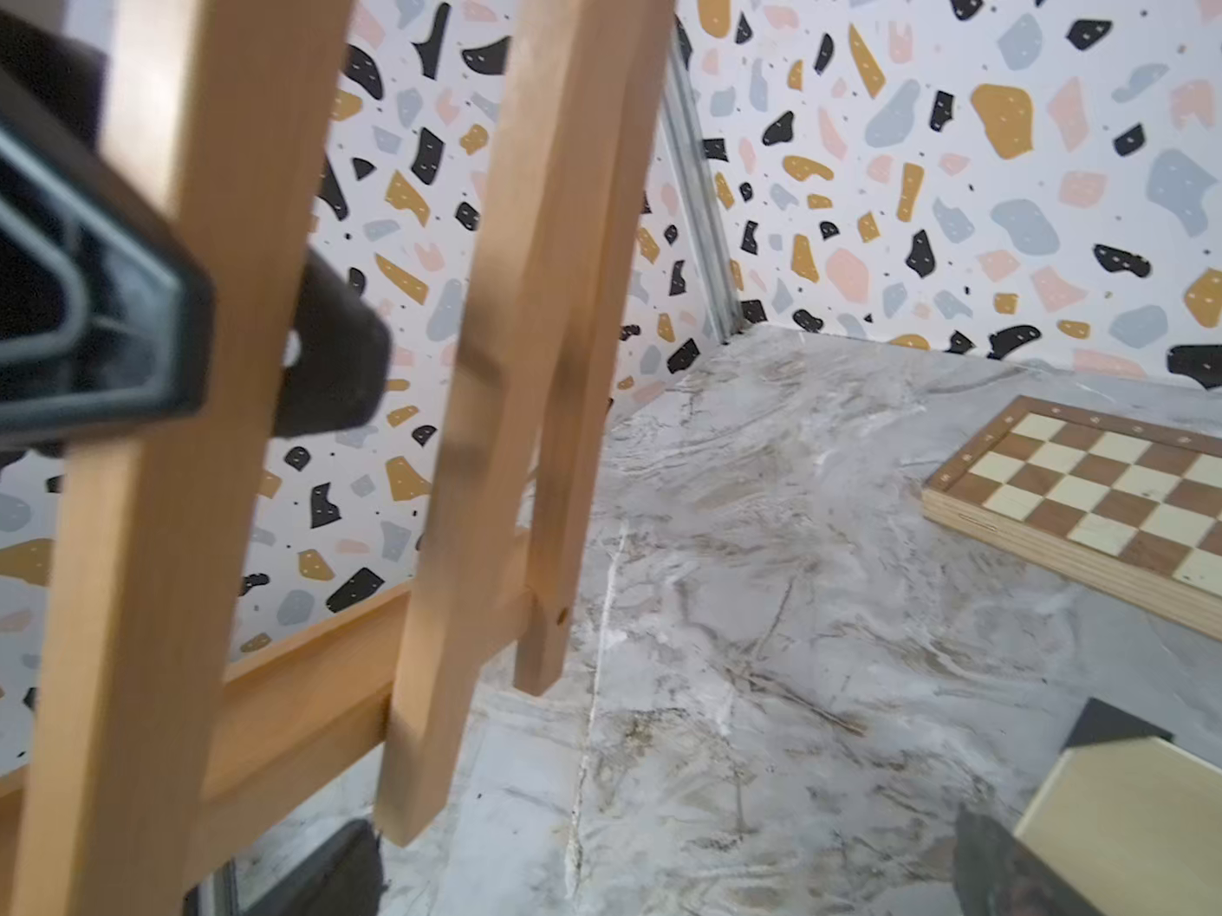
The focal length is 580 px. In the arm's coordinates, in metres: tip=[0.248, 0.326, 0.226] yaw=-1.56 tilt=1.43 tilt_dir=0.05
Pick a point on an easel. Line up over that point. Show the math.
Easel: pixel (152, 745)
Where the gripper would land: below the image
Offset right in the image ~ -0.067 m
Offset up in the image ~ 0.003 m
Image right, in the arm's axes = (cos(yaw), sin(yaw)) = (cos(-1.56), sin(-1.56)) = (0.011, -1.000)
Image up, in the arm's axes = (-sin(yaw), cos(yaw)) = (1.000, 0.011)
Move = offset right * image right + offset up * image up = -0.067 * (0.011, -1.000) + 0.003 * (1.000, 0.011) = (0.002, 0.067) m
Target = tip + move = (0.248, 0.326) + (0.002, 0.067) = (0.250, 0.393) m
Length of the move = sqrt(0.002**2 + 0.067**2) = 0.067 m
Lined up already (within 0.02 m)? 0.067 >= 0.02, so no
